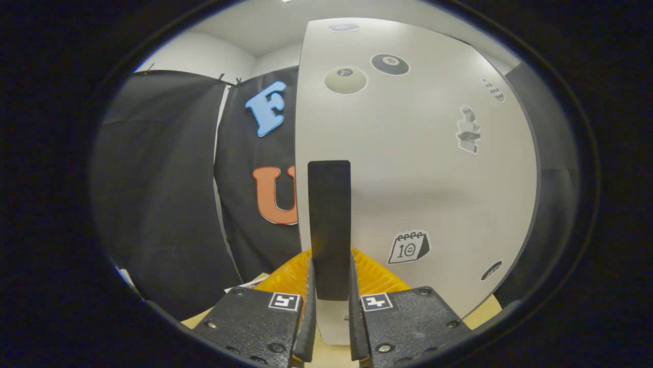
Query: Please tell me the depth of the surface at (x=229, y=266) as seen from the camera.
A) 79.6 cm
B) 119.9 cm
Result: A
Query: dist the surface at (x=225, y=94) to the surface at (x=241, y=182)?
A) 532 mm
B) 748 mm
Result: B
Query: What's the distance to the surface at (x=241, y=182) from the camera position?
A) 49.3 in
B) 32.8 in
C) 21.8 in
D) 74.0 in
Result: B
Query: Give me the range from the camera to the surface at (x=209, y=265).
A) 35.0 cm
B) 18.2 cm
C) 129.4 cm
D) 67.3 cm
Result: D
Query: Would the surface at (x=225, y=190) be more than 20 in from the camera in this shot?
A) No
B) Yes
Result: B
